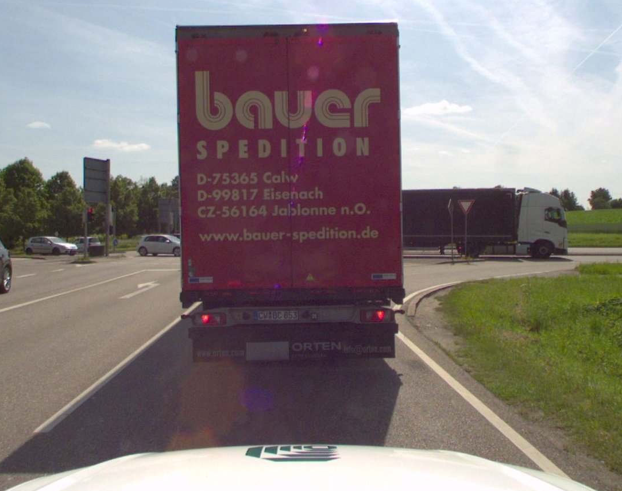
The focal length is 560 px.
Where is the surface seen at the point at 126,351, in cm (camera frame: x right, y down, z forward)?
(-249, 139, 733)

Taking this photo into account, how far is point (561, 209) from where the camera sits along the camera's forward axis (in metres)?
31.7

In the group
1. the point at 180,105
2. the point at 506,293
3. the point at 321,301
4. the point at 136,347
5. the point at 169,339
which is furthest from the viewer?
the point at 506,293

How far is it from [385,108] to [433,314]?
18.1ft

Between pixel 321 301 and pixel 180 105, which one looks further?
pixel 321 301

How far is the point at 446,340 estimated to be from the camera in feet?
27.4

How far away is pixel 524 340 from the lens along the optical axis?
7939mm

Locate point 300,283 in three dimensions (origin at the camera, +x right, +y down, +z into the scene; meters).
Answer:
(-0.14, 0.43, 6.45)

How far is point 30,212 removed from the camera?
7345cm

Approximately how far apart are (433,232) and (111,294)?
73.5 ft

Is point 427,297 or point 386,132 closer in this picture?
point 386,132

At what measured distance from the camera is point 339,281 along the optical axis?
6485mm

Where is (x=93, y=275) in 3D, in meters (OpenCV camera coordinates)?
(-8.22, 1.13, 20.56)

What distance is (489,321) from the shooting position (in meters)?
9.76

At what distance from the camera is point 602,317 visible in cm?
1068

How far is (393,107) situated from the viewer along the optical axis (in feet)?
21.1

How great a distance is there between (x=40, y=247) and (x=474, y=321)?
38.0 m

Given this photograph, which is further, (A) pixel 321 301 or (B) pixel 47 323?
(B) pixel 47 323

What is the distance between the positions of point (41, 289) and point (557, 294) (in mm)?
13833

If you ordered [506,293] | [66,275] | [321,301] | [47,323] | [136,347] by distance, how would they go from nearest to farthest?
[136,347] < [321,301] < [47,323] < [506,293] < [66,275]

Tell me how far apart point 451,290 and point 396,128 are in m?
9.35

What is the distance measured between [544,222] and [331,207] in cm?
2827

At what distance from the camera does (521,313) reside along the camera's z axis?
1269cm
